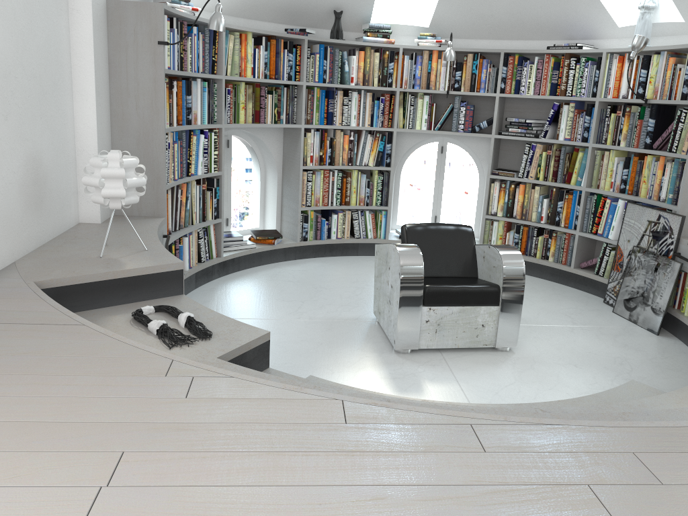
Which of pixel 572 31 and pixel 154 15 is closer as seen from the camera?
pixel 154 15

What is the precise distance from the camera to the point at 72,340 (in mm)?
2022

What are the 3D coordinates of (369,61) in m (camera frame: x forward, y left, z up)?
(5.60, -0.24, 1.68)

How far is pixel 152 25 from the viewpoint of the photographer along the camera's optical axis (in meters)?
3.73

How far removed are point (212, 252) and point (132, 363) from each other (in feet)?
10.3

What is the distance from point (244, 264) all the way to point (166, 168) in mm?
1536

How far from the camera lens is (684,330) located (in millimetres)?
4193

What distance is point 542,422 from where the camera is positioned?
1.67m

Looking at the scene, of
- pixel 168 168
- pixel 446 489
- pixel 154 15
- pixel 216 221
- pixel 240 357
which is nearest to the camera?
pixel 446 489

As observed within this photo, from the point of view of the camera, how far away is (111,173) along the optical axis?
2.91 metres

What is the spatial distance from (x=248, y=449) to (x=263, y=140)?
4444 mm

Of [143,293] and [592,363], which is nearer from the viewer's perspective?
[143,293]

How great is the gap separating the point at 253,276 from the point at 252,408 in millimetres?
3536

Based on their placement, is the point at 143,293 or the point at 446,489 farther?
the point at 143,293

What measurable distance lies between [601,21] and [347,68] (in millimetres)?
2228

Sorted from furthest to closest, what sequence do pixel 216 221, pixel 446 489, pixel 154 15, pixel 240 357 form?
pixel 216 221 > pixel 154 15 > pixel 240 357 > pixel 446 489

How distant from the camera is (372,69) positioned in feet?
18.5

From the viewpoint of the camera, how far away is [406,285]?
11.9 feet

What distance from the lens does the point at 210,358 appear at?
2.34 metres

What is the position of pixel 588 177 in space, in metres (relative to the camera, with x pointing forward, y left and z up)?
(5.14, -2.11, 0.54)

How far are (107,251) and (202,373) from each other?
1.55 metres

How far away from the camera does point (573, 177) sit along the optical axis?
528 cm

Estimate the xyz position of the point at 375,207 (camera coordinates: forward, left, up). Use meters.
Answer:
(5.92, -0.31, 0.32)
